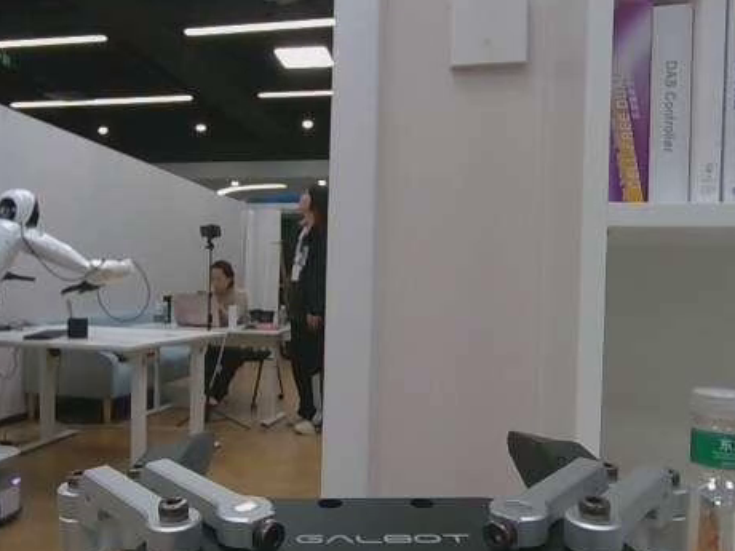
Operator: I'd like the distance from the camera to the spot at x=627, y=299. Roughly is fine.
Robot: 0.7 m
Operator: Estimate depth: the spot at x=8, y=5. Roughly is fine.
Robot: 6.3 m
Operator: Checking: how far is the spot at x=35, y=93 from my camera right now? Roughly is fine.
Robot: 7.0 m
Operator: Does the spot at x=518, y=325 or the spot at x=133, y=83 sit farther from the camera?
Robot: the spot at x=133, y=83
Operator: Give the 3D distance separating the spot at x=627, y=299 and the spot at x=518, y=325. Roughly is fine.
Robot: 0.1 m
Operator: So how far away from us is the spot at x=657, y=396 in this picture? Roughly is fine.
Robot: 0.7 m
